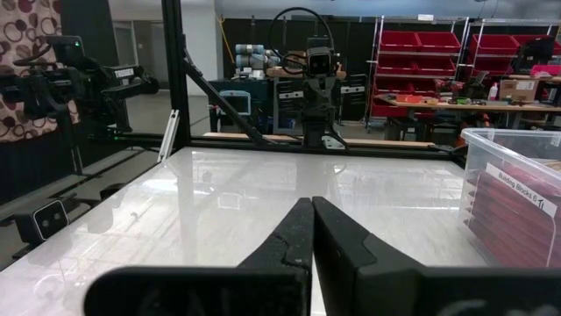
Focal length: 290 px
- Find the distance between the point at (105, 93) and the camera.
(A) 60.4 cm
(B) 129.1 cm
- (A)
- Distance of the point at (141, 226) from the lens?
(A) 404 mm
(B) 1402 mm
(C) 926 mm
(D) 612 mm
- (A)
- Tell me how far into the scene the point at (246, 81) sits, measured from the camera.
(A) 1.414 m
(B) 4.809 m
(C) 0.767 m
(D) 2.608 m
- (D)
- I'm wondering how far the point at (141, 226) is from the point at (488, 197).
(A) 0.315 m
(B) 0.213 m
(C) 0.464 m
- (C)
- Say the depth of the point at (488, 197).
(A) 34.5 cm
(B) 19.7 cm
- (A)
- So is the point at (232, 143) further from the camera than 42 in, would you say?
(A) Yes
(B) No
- (B)
